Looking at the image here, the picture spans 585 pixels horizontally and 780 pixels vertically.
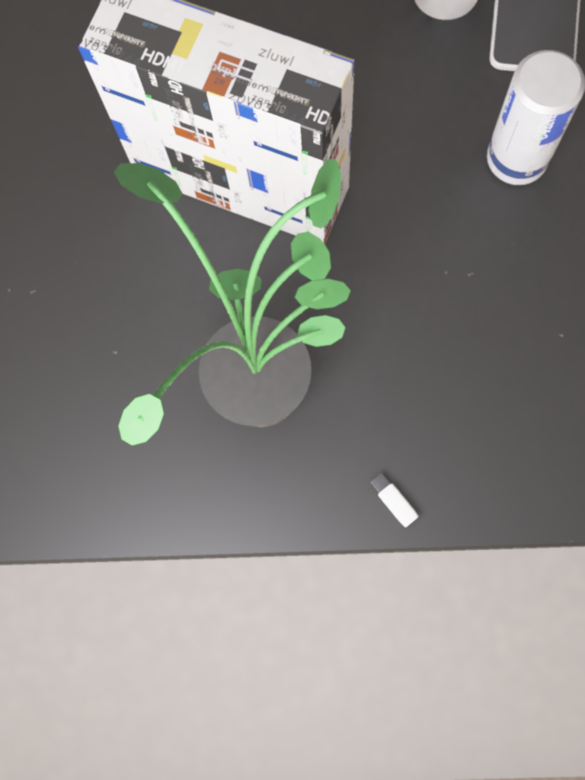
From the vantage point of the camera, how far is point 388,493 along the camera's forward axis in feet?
2.631

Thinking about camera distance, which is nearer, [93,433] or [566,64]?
[566,64]

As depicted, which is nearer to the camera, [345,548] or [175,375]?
[175,375]

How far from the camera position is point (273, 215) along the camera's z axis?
83.7cm

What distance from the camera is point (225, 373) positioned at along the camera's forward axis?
2.489ft

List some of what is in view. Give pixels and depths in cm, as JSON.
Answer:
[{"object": "box", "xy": [223, 105], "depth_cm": 67.1}]

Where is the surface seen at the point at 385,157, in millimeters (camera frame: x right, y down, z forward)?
(82, -205, 874)

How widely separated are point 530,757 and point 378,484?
0.976 meters

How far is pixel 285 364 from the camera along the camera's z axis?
758mm

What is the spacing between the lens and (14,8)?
918 mm

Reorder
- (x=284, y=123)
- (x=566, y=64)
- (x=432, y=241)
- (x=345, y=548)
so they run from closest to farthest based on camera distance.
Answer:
(x=284, y=123), (x=566, y=64), (x=345, y=548), (x=432, y=241)

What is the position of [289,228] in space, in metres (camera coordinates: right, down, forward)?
(-0.003, -0.138, 0.853)

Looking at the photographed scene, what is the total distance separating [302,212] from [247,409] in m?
0.171

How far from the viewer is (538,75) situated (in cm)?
73.9

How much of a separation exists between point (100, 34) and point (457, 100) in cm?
34.7

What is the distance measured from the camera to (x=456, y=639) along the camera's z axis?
1.623 metres

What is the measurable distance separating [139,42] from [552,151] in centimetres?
35.0

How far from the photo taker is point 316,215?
1.574ft
